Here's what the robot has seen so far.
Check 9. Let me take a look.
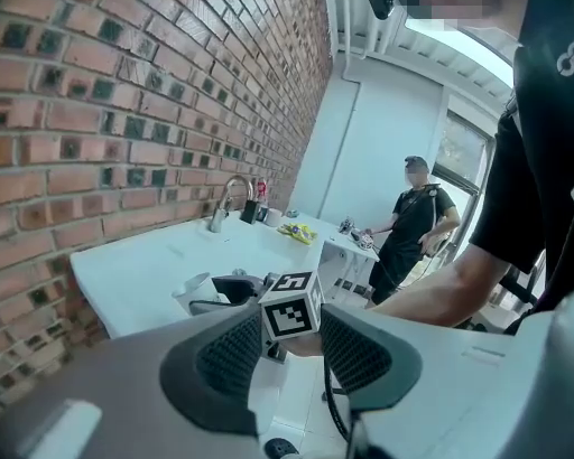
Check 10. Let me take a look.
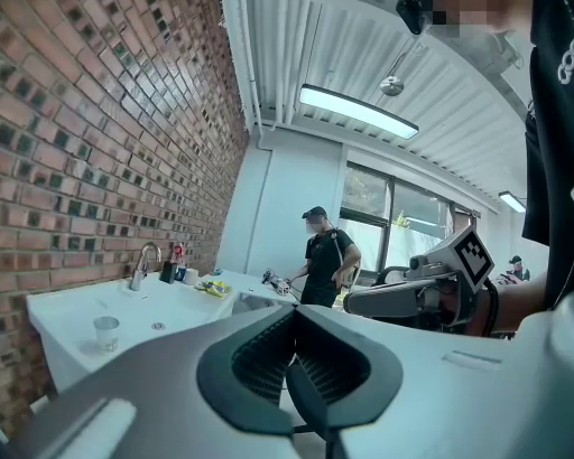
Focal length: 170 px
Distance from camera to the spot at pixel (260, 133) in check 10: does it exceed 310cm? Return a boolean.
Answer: False
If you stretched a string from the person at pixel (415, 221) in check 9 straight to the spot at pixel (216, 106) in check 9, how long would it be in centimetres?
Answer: 137.1cm.
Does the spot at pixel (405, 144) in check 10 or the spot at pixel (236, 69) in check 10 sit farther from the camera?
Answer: The spot at pixel (405, 144) in check 10.
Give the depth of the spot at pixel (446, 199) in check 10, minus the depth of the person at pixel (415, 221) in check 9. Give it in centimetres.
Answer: 168.5cm.
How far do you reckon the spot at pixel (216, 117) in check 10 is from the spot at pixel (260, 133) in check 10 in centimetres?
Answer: 102.2cm.
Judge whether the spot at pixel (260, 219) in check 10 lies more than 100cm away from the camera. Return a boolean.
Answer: True
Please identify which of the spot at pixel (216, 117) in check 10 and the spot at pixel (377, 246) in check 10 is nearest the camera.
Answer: The spot at pixel (216, 117) in check 10.
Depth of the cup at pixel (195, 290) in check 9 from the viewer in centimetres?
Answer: 23.1cm.
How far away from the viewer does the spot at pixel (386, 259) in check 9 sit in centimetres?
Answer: 127.8cm.
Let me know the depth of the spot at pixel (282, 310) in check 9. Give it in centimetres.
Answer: 19.8cm.
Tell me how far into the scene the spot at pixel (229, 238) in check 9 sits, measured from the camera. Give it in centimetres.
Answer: 69.1cm.
